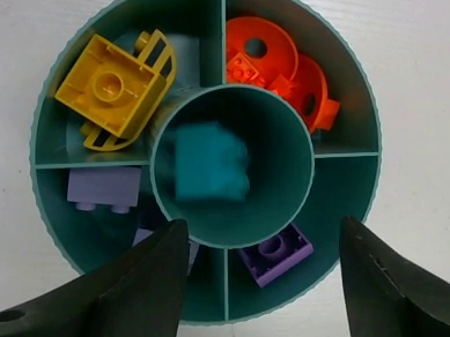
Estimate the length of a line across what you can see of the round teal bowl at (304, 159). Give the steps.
True span ≈ 14.9 cm
Opposite edges: (51, 71), (363, 218)
Apparent span = sqrt((363 - 51)^2 + (218 - 71)^2) = 345 px
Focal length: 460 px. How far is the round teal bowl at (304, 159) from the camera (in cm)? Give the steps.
Distance = focal length * true span / apparent span = 460 * 14.9 / 345 = 19.9 cm
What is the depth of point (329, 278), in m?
0.325
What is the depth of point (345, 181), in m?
0.238
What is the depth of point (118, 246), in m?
0.234
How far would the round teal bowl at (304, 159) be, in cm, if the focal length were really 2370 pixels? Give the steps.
Distance = focal length * true span / apparent span = 2370 * 14.9 / 345 = 102.4 cm
